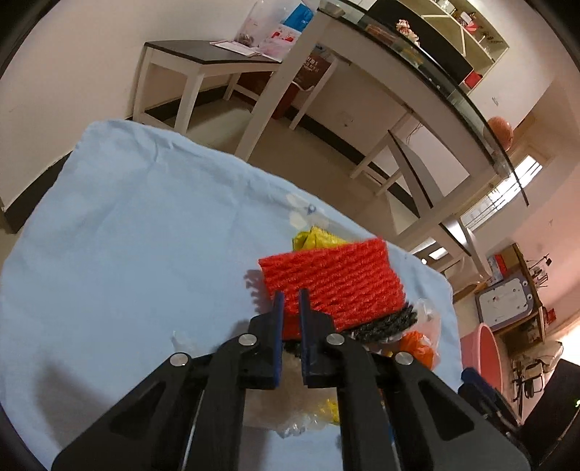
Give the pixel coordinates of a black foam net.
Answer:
[384, 324]

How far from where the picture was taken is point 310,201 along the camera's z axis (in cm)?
21.5

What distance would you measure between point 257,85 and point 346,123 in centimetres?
73.0

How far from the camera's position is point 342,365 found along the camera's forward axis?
0.07 m

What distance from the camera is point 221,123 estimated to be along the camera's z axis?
1.13m

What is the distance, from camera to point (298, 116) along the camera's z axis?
143.5 centimetres

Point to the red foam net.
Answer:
(332, 281)

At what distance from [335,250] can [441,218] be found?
0.63 metres

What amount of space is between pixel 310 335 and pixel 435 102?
578mm

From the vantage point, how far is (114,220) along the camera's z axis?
0.388ft

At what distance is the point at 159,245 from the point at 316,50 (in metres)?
1.62

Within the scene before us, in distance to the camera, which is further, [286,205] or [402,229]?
[402,229]

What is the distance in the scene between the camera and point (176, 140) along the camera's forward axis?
6.64 inches

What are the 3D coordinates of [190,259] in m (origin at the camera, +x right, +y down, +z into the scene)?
(-0.068, 0.014, 0.140)

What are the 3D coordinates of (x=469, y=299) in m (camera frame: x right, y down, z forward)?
(1.848, 0.633, 1.691)

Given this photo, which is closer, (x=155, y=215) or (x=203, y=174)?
(x=155, y=215)

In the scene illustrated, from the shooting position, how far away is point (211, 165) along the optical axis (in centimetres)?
18.0

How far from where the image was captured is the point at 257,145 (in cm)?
116.8

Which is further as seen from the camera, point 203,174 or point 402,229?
point 402,229
